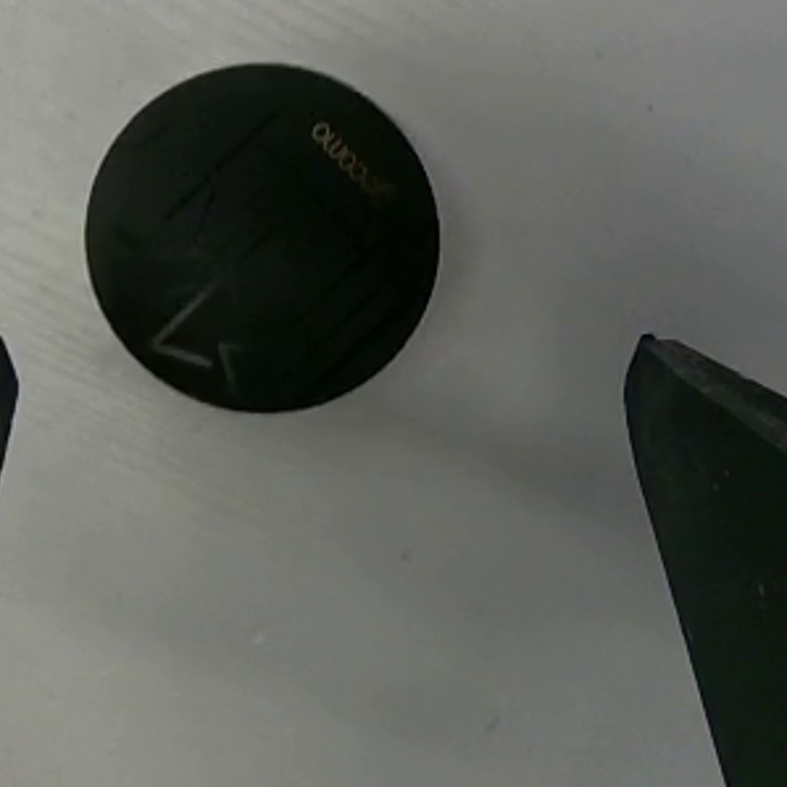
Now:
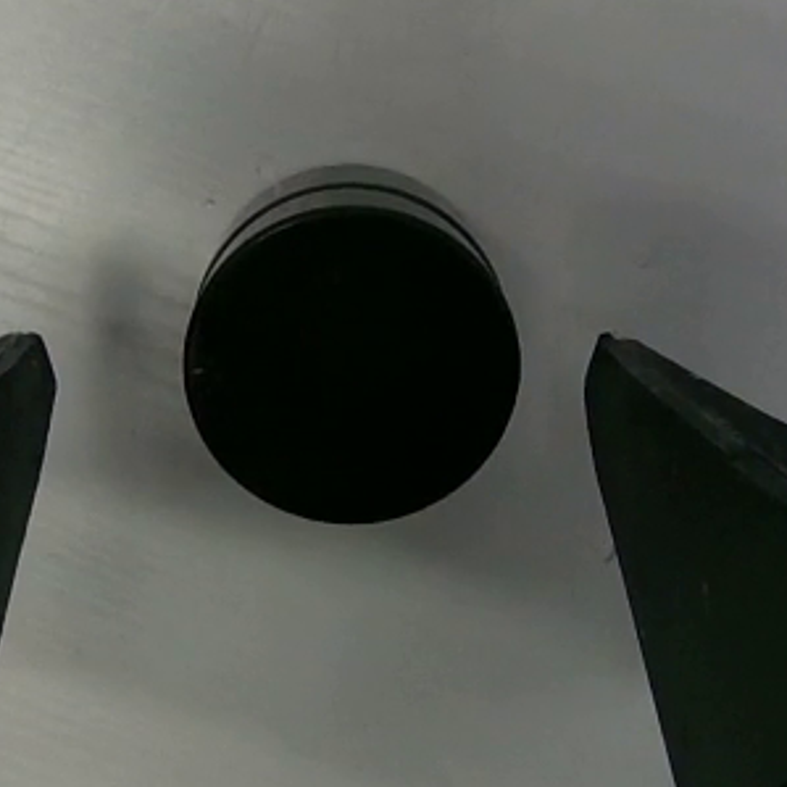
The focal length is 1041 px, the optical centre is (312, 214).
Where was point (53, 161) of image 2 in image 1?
[78, 389]
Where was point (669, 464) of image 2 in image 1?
on the gripper
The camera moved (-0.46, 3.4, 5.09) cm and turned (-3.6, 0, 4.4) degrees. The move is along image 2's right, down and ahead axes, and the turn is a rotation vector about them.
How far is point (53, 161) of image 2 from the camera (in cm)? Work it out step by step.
Same point in image 1: (78, 389)
Lens distortion: small
Corrected for the turn = (78, 389) rotated by (3.6, 0, -4.4) degrees = (92, 340)
Shift in y = 340 - 161 = 179 px
Pixels from centre = 340 - 214 = 126 px
Depth = (focal length × move down - pixels from centre × move ahead) / shift = (1041 × 3.4 - 126 × 5.09) / 179 = (3539.4 - 641.34) / 179 = 2898.06 / 179 = 16.2 cm
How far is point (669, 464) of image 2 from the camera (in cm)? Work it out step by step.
Same point in image 1: it moves with the camera, so can't triangulate
Depth by eye ≈ 11.1 cm
